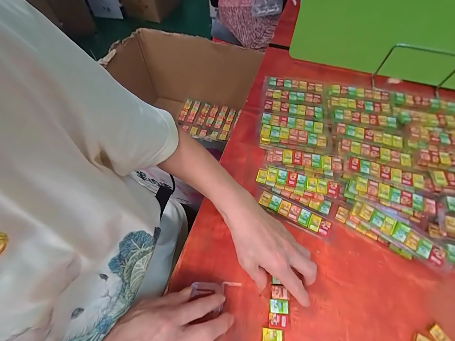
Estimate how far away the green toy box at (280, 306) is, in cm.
29.6
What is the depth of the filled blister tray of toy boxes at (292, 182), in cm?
37.4
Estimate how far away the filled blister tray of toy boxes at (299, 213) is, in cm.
35.7
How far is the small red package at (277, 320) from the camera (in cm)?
28.9
